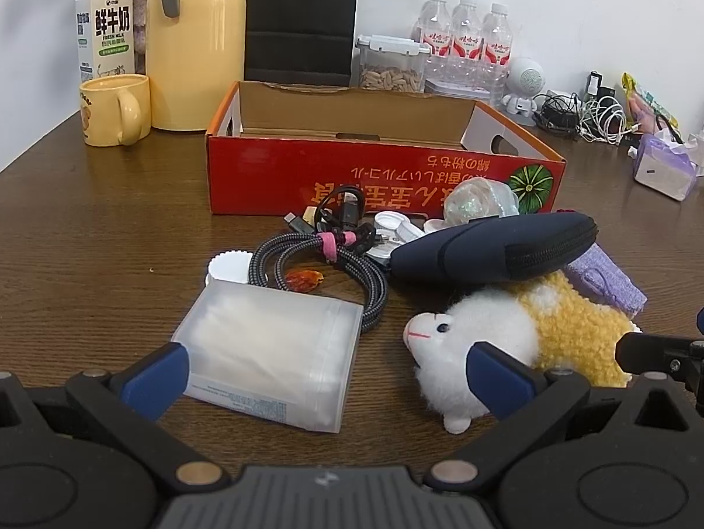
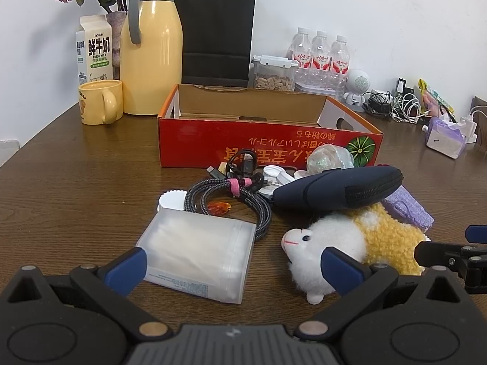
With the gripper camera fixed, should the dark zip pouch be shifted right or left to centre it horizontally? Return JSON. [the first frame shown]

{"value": "left"}

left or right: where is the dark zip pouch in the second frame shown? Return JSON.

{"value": "right"}

